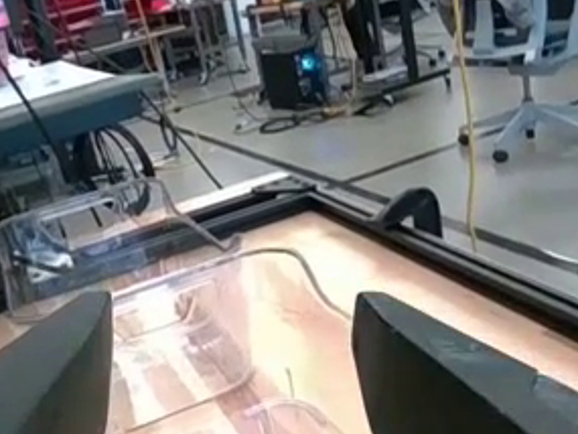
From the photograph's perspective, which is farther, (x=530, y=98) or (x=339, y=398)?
(x=530, y=98)

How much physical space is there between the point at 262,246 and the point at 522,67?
9.521 feet

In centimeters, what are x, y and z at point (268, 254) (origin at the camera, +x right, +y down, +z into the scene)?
(-2.3, 3.9, 68.7)

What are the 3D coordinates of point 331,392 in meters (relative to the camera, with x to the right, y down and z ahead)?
(0.026, 0.117, 0.454)

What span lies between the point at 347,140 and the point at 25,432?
13.729ft

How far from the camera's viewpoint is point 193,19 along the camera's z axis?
17.207 feet

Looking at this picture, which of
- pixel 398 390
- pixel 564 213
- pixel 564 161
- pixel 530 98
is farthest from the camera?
pixel 530 98

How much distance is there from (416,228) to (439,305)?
15.5 centimetres

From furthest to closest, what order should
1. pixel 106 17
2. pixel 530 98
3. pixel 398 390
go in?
pixel 106 17 → pixel 530 98 → pixel 398 390

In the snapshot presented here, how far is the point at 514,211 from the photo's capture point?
2.959m

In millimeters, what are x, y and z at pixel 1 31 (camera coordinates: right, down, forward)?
(-458, -298, 990)

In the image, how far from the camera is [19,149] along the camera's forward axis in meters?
1.044

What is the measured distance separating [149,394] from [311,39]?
4.660 metres

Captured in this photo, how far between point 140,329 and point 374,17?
15.896 ft

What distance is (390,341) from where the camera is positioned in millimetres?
98

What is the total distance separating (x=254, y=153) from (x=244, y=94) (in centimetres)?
125.7

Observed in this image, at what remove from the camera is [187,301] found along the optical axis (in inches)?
16.94

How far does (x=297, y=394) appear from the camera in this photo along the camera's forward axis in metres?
0.456

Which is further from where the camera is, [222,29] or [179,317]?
[222,29]

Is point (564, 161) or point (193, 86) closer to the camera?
point (564, 161)

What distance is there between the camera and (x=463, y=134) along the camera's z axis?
12.887ft

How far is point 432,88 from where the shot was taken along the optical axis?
5.136 m

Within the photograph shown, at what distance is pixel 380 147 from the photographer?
3990 millimetres
